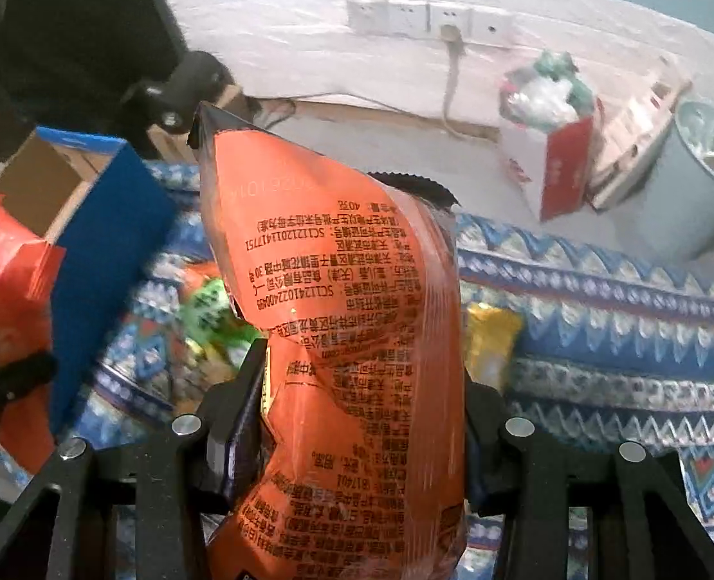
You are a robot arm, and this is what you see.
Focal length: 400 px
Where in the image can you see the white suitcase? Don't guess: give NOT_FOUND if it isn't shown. NOT_FOUND
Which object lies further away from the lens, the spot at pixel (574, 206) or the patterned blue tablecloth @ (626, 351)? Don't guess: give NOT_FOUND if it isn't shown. the spot at pixel (574, 206)
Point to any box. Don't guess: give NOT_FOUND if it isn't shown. (111, 222)
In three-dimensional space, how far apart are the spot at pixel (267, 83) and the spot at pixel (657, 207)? 98.2 cm
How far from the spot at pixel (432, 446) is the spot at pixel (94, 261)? 33.9 cm
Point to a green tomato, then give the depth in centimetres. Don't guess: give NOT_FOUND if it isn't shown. NOT_FOUND
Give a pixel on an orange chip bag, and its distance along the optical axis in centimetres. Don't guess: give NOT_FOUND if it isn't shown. (356, 382), 7.6 cm
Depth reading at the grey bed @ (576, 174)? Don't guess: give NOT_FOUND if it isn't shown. NOT_FOUND
